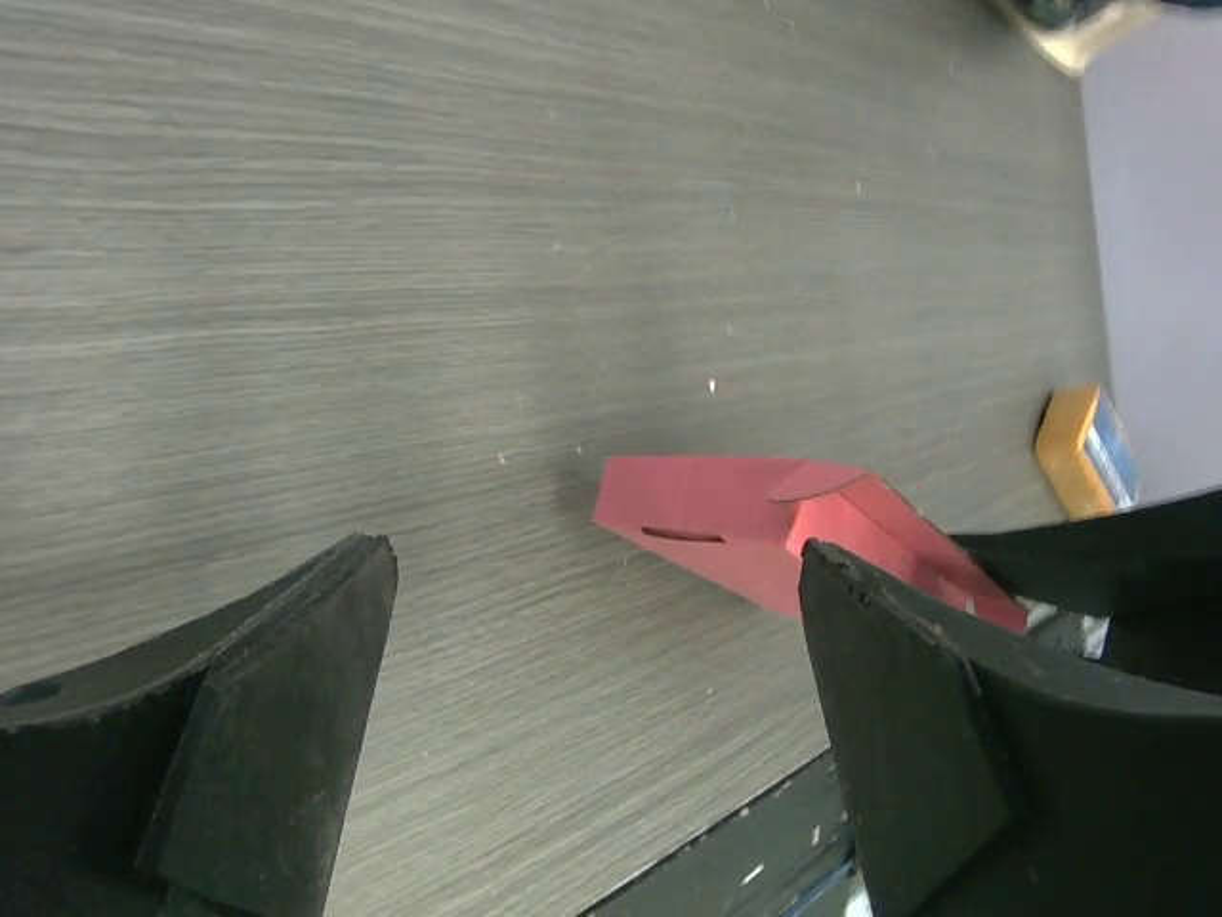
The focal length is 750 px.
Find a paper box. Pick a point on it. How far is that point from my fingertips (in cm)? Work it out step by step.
Where the fingertips would meet: pixel (595, 554), depth ≈ 14.9 cm
Paper box: pixel (728, 516), depth ≈ 22.4 cm
Forward = object depth − fingertip depth = 22.4 − 14.9 = 7.5 cm
Right of the fingertips ≈ 3.8 cm
Down from the fingertips ≈ -0.2 cm
Straight-line distance = √(forward² + right² + down²) = √(7.5² + 3.8² + (-0.2)²) = 8.4 cm
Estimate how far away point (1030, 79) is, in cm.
58.0
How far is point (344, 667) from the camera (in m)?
0.12
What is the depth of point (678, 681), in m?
0.32
